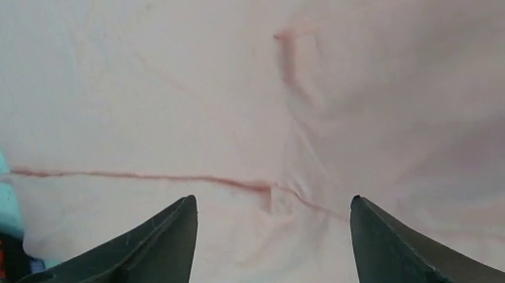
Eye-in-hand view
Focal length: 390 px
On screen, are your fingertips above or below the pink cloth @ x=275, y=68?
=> below
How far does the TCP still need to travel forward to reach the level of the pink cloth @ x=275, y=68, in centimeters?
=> 11.3 centimetres
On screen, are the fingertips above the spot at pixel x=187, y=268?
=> yes
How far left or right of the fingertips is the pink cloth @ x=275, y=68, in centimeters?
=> 0.1 centimetres right
